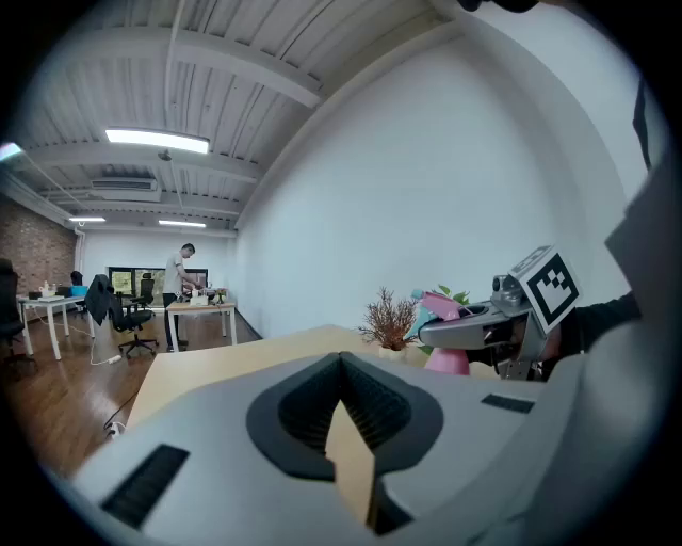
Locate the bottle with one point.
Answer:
(445, 360)

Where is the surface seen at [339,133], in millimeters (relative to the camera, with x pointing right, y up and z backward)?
(-18, 1316, -1237)

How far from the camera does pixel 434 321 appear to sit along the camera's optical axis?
0.635 feet

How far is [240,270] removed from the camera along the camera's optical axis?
12.257 ft

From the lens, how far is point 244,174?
241.6 centimetres

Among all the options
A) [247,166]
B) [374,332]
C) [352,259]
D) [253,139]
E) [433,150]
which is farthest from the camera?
[247,166]

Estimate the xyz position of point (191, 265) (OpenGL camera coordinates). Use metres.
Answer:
(-4.769, 0.260, -4.015)

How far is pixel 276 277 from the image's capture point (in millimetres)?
2008

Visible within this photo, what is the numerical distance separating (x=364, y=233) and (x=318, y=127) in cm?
158.4

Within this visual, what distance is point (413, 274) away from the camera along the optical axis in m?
0.799

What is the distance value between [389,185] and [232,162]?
118.00 inches

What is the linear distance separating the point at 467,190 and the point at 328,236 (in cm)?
99.0

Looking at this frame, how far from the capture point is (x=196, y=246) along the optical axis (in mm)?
4141

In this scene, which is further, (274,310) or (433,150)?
(274,310)

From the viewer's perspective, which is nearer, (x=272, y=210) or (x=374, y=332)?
(x=374, y=332)

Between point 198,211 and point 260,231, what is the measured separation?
11.724ft

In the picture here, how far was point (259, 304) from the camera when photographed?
8.258 feet

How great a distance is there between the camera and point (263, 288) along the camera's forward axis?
2.368 m
